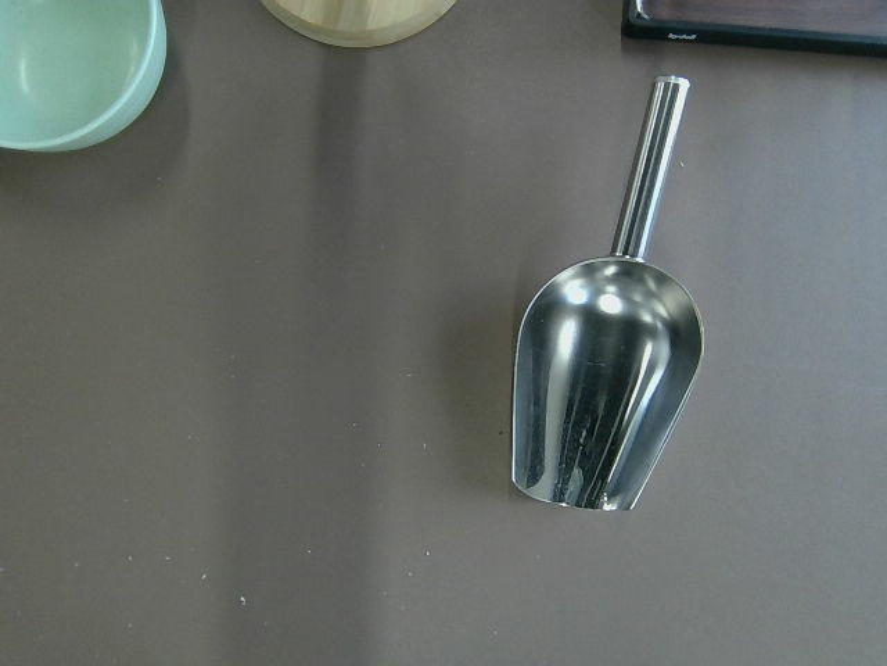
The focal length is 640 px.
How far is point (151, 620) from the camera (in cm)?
38.2
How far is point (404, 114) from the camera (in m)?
0.380
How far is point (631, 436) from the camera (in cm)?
35.2
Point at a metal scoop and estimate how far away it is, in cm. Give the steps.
Pixel: (609, 394)
Edge pixels: (562, 270), (701, 322)
Size in the image = sqrt((701 - 562)^2 + (322 - 270)^2) = 148 px
Actual size ≈ 7.6 cm
Depth = focal length * actual size / size in the image = 640 * 7.6 / 148 = 32.9 cm
